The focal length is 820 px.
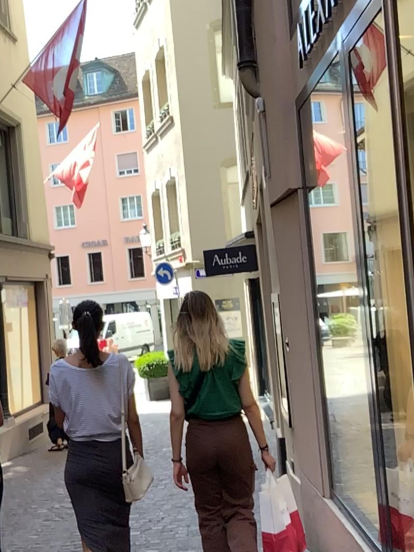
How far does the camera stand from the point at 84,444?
3927 millimetres

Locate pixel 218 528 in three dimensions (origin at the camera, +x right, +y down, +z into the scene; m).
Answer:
(0.06, 1.30, 4.17)

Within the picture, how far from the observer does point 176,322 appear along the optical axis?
415cm

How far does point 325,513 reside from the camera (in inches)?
176

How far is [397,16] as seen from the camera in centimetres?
237

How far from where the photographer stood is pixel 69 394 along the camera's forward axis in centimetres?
395

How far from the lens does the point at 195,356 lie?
4059 millimetres

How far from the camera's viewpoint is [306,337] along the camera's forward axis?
4.60 metres

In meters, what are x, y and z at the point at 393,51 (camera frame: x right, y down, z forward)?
(0.54, -0.65, 2.38)

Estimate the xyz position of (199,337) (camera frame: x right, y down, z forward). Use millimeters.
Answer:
(-38, 306, 4057)

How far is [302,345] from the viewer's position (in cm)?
463

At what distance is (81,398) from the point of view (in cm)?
393
